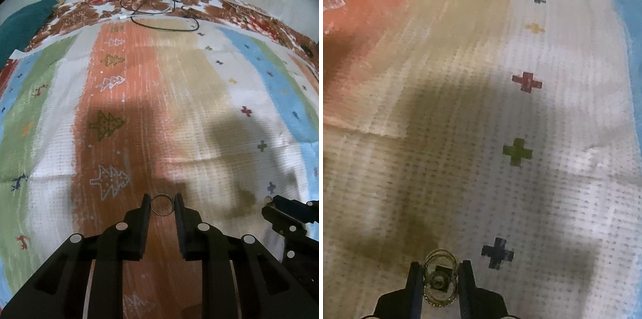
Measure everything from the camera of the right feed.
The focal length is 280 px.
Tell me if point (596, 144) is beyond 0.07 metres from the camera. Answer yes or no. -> yes
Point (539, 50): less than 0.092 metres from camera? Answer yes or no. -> no
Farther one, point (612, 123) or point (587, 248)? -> point (612, 123)
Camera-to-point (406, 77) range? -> 0.176 metres
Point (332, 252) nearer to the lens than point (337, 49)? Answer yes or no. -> yes
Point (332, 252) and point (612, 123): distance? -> 0.187 metres
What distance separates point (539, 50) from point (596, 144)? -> 0.082 metres
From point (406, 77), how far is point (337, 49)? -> 0.069 metres
